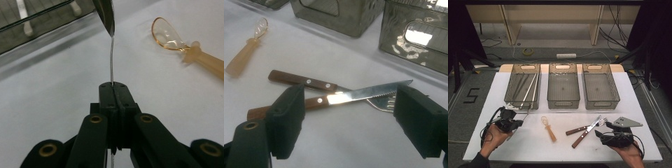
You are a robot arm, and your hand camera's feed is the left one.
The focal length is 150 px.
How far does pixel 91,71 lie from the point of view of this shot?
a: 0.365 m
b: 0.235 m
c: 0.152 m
c

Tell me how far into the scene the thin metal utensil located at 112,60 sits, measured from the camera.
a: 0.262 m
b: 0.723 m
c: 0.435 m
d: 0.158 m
d

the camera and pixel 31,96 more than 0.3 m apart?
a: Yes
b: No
b

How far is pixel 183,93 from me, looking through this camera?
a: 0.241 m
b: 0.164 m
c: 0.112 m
b

